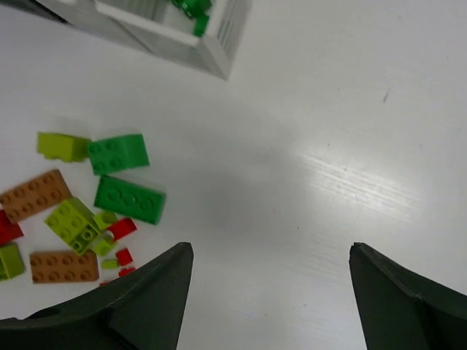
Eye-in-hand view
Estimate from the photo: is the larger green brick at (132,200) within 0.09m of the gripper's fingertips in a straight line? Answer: no
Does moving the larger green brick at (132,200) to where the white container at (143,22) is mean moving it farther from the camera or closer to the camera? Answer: closer
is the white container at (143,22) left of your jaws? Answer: yes
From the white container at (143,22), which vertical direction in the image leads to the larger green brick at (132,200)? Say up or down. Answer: down
